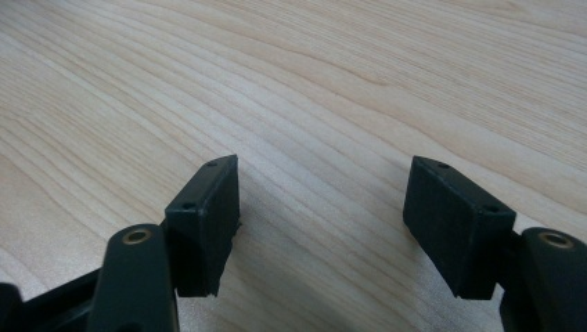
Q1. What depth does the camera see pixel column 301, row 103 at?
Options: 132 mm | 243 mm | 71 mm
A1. 132 mm

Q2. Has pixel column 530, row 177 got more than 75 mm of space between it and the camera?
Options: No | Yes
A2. Yes

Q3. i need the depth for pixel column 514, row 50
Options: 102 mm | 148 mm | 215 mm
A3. 148 mm

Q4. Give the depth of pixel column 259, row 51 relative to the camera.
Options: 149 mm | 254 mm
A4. 149 mm

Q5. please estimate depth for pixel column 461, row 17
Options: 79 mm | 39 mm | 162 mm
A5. 162 mm

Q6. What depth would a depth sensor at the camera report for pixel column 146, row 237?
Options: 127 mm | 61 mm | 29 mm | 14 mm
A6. 61 mm

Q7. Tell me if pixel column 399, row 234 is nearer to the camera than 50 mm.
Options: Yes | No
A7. No

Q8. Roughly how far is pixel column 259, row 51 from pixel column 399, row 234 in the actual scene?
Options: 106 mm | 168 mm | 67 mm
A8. 106 mm

